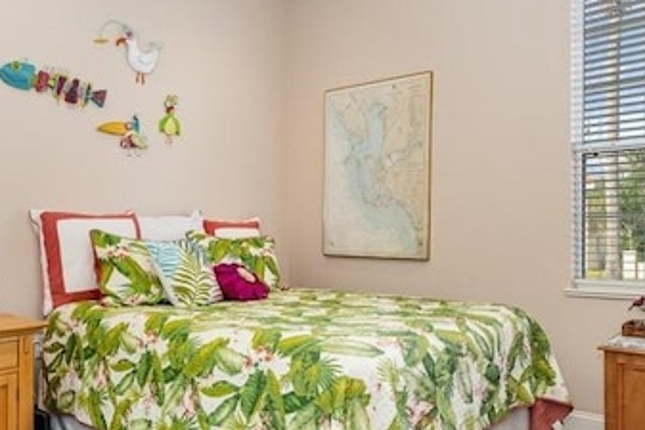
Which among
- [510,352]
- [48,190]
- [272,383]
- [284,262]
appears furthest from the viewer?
[284,262]

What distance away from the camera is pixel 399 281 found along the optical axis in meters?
3.93

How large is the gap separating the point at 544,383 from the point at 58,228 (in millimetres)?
2509

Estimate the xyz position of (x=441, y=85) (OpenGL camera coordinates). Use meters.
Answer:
(0.75, 0.82, -3.76)

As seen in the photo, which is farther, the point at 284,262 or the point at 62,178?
the point at 284,262

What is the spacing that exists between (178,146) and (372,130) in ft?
4.27

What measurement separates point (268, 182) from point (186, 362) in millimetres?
2453

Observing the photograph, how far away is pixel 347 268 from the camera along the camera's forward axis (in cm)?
420

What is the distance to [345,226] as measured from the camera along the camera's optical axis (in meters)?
4.18

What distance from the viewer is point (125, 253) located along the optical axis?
2.90m

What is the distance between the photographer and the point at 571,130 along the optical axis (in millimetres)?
3277

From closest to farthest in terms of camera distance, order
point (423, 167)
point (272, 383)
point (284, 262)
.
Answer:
point (272, 383), point (423, 167), point (284, 262)

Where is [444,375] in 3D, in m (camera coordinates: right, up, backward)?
(0.42, -0.56, -2.03)

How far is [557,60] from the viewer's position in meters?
3.32

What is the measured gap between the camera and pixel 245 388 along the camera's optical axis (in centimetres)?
192

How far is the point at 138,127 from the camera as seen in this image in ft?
11.6

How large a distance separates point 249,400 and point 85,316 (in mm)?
1147

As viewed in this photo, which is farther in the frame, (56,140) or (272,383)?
(56,140)

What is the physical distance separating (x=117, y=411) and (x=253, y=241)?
1.39 meters

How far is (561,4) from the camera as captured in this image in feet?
10.9

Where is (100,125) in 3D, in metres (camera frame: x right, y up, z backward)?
(-1.26, 0.51, -3.34)

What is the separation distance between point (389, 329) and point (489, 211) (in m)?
1.64
